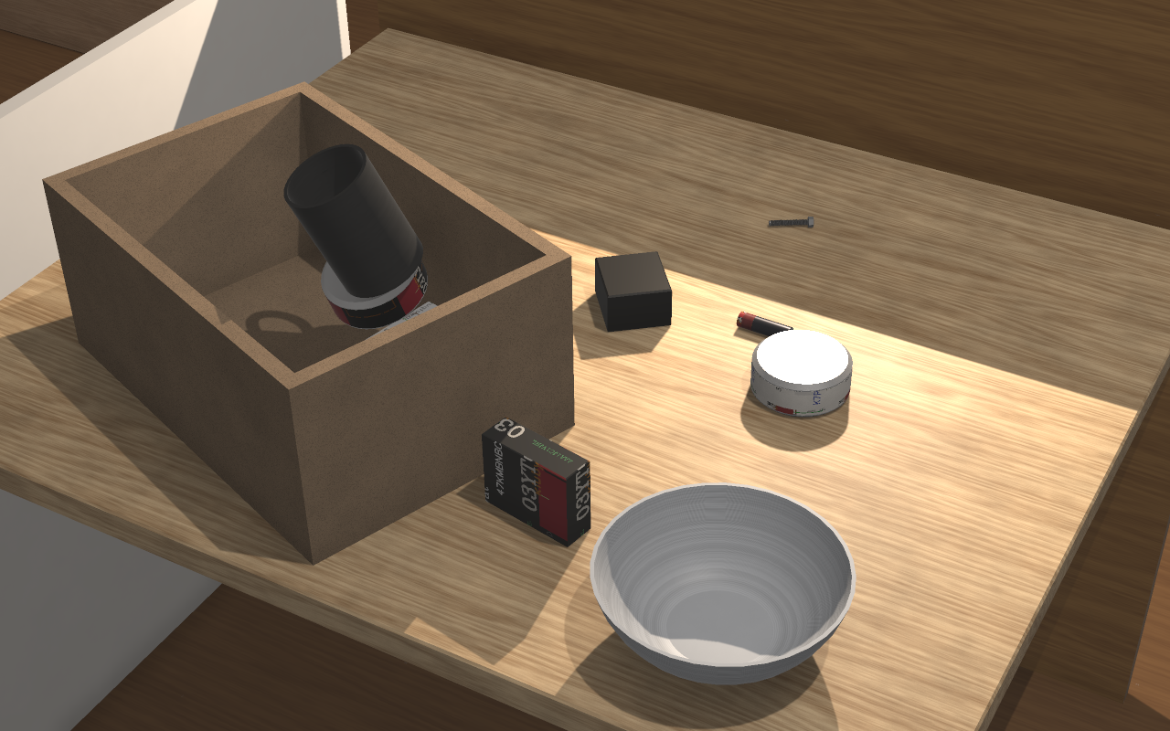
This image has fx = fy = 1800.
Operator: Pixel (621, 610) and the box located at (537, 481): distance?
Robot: It comes to 0.13 m.
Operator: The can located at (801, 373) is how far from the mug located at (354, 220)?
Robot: Around 0.39 m.
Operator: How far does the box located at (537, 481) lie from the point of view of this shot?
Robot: Approximately 1.37 m.
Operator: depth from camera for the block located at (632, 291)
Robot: It's 1.59 m away.
